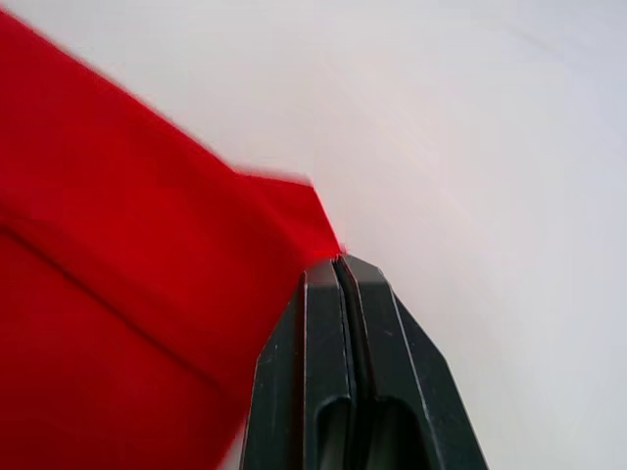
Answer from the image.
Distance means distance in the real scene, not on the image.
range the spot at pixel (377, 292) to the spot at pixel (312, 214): 5.2 centimetres
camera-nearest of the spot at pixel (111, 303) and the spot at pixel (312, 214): the spot at pixel (111, 303)
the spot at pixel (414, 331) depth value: 6.4 centimetres
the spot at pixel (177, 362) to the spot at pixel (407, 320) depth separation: 2.3 centimetres
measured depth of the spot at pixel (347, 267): 7.8 centimetres
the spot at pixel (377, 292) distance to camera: 6.9 centimetres
